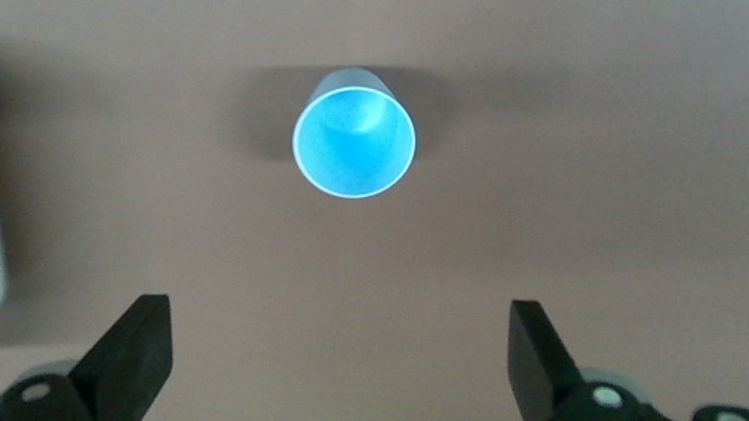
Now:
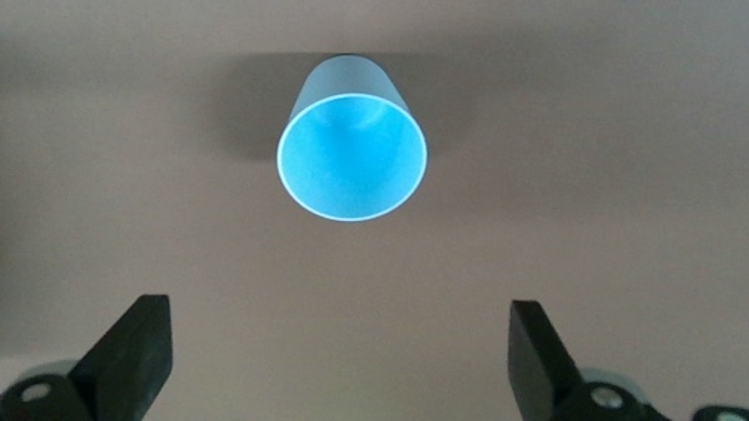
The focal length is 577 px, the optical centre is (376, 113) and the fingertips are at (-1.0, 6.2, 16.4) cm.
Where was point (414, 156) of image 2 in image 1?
[406, 144]
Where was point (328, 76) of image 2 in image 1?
[335, 79]
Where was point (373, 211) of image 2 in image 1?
[372, 189]
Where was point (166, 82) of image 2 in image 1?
[201, 89]
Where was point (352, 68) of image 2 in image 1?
[355, 74]
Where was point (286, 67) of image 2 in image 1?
[301, 77]
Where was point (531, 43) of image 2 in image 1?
[504, 60]
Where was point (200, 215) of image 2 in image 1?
[223, 209]
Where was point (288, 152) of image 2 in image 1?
[302, 138]
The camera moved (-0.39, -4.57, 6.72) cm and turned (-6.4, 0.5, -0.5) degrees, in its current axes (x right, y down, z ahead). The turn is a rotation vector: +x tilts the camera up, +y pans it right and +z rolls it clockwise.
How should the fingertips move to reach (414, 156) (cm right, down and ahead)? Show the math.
In image 1: (406, 144)
Lens distortion: small
With the camera's turn undone = (406, 144) rotated by (6.4, -0.5, 0.5) degrees = (401, 80)
Disparity in y = 80 - 156 = -76 px
Pixels from centre = 80 - 113 = -33 px
Depth = (focal length × move down - pixels from centre × move ahead) / disparity = (577 × (-4.57) - (-33) × 6.72) / (-76) = (-2636.89 - (-221.76)) / (-76) = -2415.13 / (-76) = 31.8 cm
Right of the camera = (x - centre x) × depth / focal length = (414 - 376) × 31.8 / 577 = 2.1 cm
Down from the camera = (y - centre y) × depth / focal length = (156 - 113) × 31.8 / 577 = 2.4 cm
Offset = (right, down, depth) - fingertips = (2.1, 2.4, 31.8) - (-1.0, 6.2, 16.4) = (3.1, -3.8, 15.4) cm
Would closing now pinch that exact spot? no
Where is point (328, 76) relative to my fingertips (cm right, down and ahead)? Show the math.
In image 1: (335, 79)
Lens distortion: small
With the camera's turn undone = (335, 79) rotated by (6.4, -0.5, 0.5) degrees = (330, 13)
Disparity in y = 13 - 76 = -63 px
Pixels from centre = 13 - 113 = -100 px
Depth = (focal length × move down - pixels from centre × move ahead) / disparity = (577 × (-4.57) - (-100) × 6.72) / (-63) = (-2636.89 - (-672)) / (-63) = -1964.89 / (-63) = 31.2 cm
Right of the camera = (x - centre x) × depth / focal length = (328 - 376) × 31.2 / 577 = -2.6 cm
Down from the camera = (y - centre y) × depth / focal length = (76 - 113) × 31.2 / 577 = -2.0 cm
Offset = (right, down, depth) - fingertips = (-2.6, -2.0, 31.2) - (-1.0, 6.2, 16.4) = (-1.6, -8.2, 14.8) cm
Would closing now pinch that exact spot? no
